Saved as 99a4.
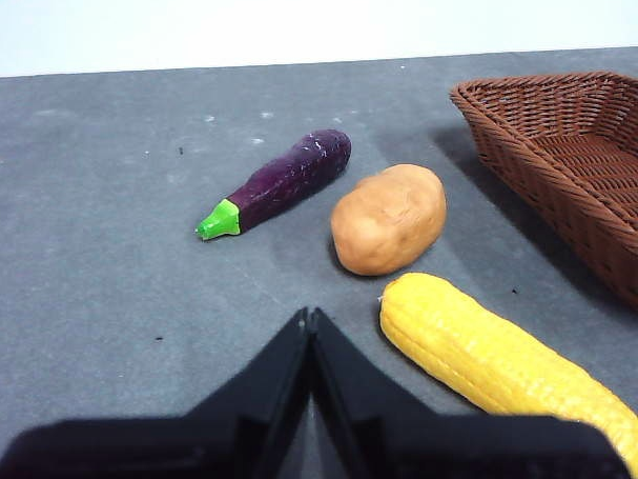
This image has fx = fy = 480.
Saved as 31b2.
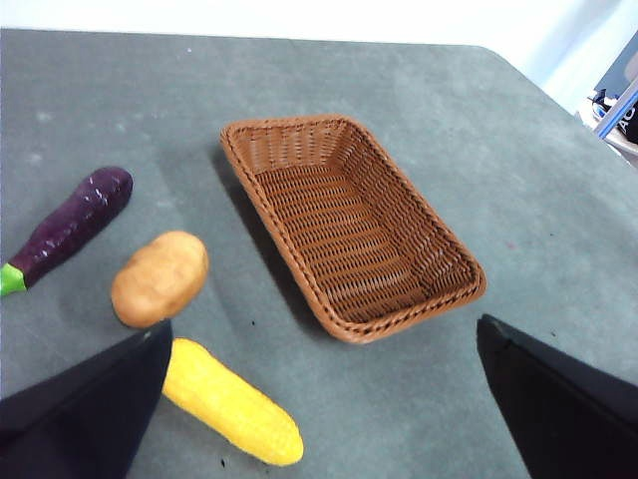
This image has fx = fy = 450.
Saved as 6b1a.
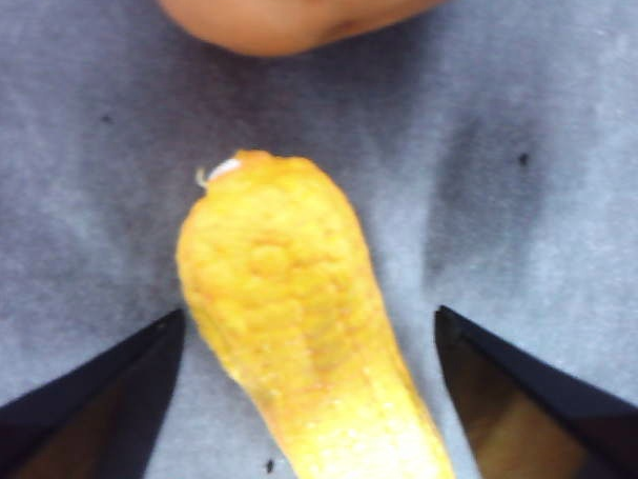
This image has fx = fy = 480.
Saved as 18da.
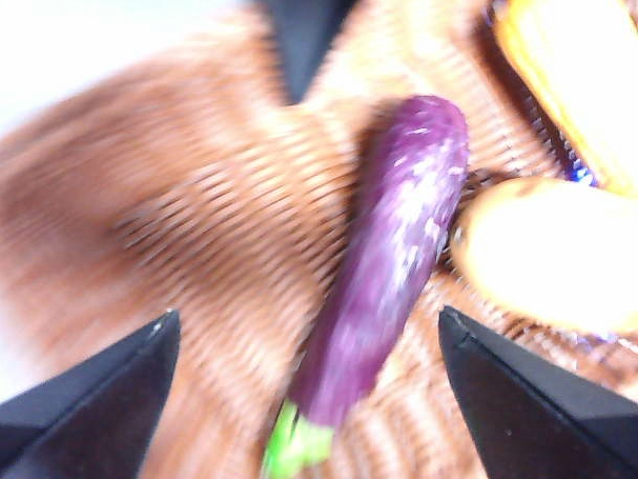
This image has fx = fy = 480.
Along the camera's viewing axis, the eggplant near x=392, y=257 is 7 inches out.
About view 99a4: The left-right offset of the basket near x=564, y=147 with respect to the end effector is 10 inches to the right.
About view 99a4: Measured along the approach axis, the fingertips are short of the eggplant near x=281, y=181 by 10 inches.
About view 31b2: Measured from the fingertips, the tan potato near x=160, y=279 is 11 inches away.
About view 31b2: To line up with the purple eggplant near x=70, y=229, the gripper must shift left.
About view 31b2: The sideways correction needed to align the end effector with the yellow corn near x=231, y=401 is 3 inches to the left.
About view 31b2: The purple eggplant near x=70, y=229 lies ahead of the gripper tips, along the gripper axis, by 10 inches.
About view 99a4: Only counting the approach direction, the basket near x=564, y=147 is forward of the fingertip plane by 13 inches.
